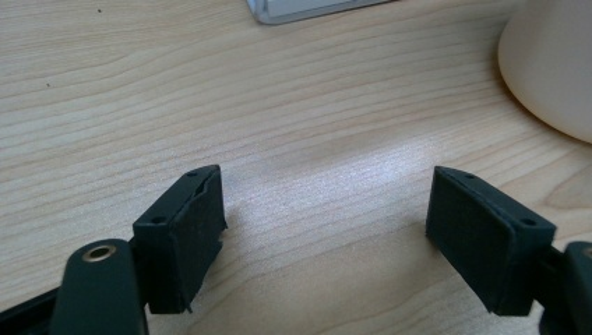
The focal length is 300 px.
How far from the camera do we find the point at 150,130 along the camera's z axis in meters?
0.125

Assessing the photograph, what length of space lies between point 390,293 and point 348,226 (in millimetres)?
25

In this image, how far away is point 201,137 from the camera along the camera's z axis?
12.4cm

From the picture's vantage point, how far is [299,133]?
0.125 meters

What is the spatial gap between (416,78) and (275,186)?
85mm

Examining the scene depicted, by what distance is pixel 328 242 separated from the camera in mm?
103

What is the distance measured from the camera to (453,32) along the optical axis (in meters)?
0.156

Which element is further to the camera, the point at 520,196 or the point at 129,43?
the point at 129,43

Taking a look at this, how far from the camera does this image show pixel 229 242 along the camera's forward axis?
0.338 feet

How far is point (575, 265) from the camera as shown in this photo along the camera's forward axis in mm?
55

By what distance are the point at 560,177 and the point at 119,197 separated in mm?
167

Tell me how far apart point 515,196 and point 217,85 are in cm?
13.0

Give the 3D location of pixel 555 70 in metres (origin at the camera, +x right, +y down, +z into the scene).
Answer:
(0.098, -0.036, 0.113)

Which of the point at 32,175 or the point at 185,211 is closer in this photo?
the point at 185,211

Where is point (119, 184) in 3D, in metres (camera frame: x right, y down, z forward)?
(-0.066, 0.007, 0.113)

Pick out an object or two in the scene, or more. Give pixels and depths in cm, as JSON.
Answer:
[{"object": "mug", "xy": [552, 63], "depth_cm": 11.3}]

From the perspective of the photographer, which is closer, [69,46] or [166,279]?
[166,279]

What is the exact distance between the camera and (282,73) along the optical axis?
14.1cm
